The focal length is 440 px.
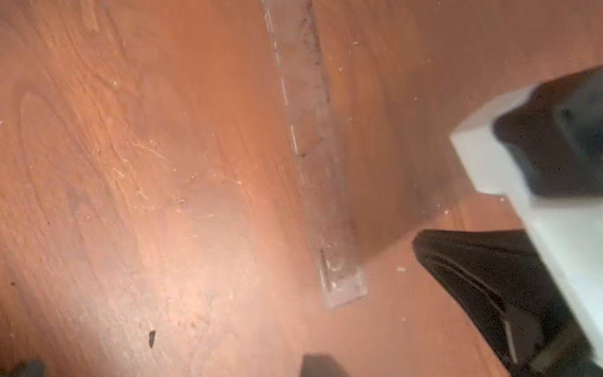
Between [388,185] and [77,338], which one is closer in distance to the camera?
[77,338]

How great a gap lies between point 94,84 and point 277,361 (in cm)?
18.9

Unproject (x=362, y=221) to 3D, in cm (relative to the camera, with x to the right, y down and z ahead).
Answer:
(3.3, 1.7, 30.2)

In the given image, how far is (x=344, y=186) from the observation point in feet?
0.957

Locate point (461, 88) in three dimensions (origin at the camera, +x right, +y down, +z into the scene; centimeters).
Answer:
(9.8, -6.2, 32.0)

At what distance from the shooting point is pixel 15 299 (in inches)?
8.25

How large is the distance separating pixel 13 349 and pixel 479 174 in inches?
9.26

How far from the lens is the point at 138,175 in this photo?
229 mm

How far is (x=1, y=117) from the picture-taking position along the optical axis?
18.9 cm

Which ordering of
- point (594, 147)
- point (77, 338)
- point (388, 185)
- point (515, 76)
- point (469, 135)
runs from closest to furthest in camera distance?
point (594, 147), point (469, 135), point (77, 338), point (388, 185), point (515, 76)

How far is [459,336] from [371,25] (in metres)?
0.205

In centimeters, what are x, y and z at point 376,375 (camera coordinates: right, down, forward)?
(4.2, 10.9, 32.9)

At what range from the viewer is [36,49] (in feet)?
0.626

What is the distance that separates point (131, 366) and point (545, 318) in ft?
0.656

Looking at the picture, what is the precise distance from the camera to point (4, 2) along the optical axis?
0.589ft

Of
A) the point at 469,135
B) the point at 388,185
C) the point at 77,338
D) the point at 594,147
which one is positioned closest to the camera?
the point at 594,147

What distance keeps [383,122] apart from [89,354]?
8.41 inches

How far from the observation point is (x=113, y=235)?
229 millimetres

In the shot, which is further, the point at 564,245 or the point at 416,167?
the point at 416,167

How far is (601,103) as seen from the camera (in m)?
0.182

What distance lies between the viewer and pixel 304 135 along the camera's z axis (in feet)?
0.894

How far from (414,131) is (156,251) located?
175 mm

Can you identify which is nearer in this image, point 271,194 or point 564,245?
point 564,245
